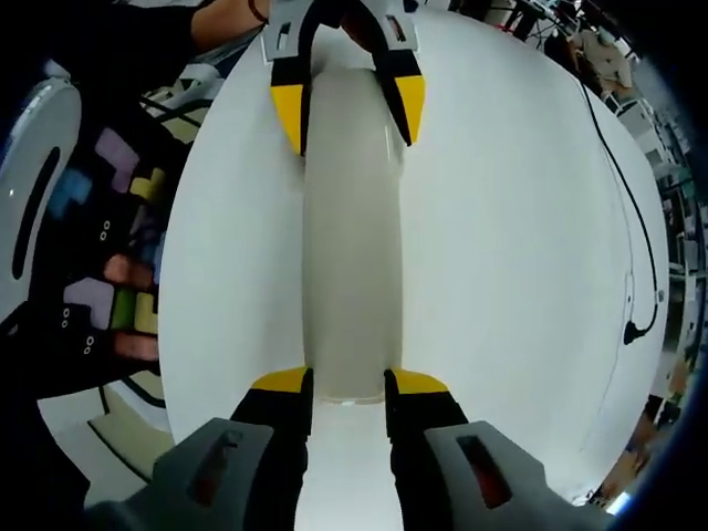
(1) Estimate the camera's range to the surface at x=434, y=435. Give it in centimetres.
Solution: 5.3 cm
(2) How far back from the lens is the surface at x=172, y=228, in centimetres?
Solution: 15.7 cm
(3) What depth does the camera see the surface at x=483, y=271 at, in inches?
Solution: 6.0 in
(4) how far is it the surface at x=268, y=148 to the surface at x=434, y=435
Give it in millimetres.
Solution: 202 mm
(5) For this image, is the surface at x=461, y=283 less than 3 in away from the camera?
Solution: no
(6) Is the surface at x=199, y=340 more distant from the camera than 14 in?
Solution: no
